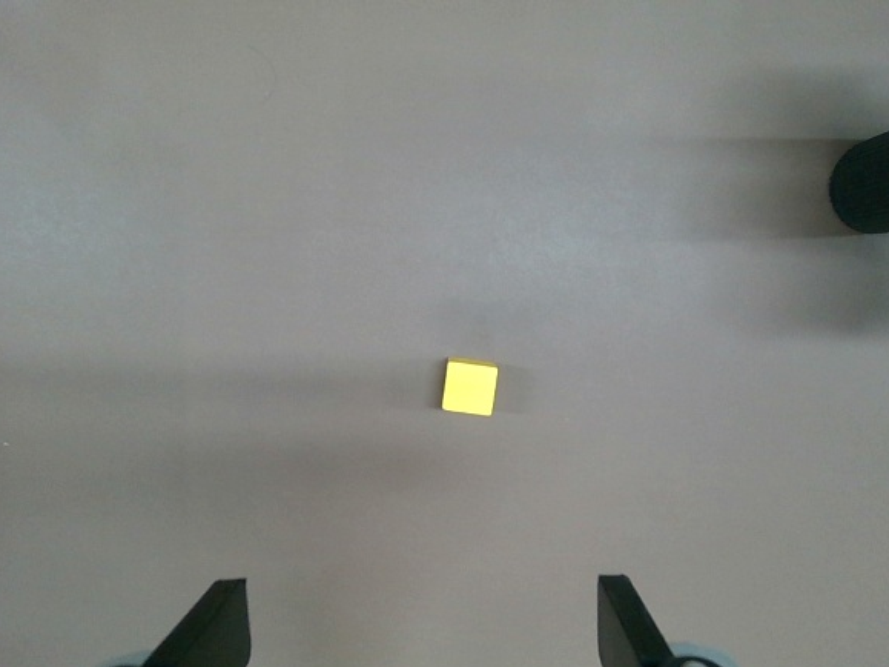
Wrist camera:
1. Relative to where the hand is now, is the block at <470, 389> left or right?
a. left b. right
b
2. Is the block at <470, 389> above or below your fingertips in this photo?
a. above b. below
a
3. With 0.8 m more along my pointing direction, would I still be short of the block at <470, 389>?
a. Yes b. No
b
